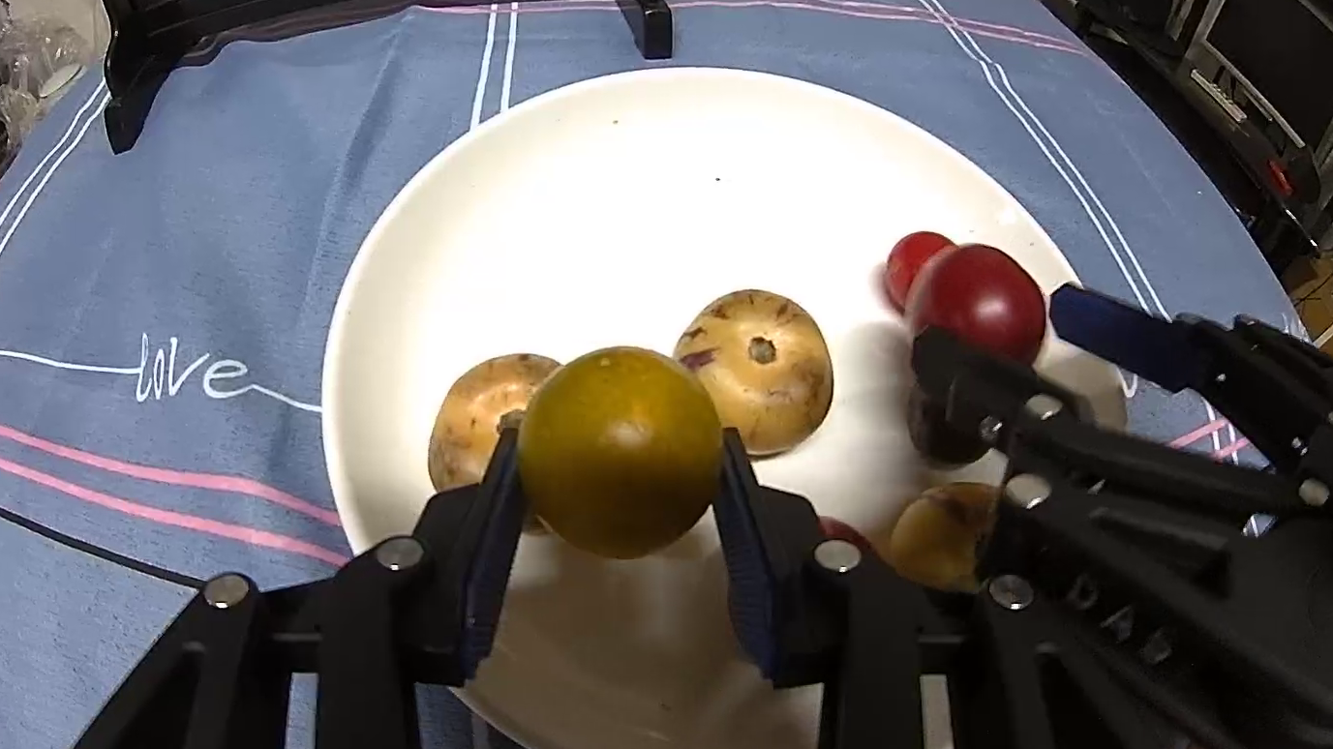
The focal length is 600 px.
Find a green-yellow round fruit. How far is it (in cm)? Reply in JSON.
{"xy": [621, 434], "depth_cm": 9.5}
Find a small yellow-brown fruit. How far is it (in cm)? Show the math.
Location: (755, 351)
Endpoints: (716, 300), (812, 433)
Size in pixels = sqrt((812 - 716)**2 + (433 - 300)**2) = 164 px
True size ~ 4.4 cm
Distance = focal length * true size / size in pixels = 600 * 4.4 / 164 = 16.1 cm
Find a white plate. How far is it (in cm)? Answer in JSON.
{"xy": [616, 202], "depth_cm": 22.4}
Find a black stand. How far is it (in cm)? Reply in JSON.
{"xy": [159, 23], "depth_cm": 28.1}
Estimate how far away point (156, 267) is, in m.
0.197
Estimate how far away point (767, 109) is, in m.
0.239
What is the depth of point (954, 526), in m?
0.122
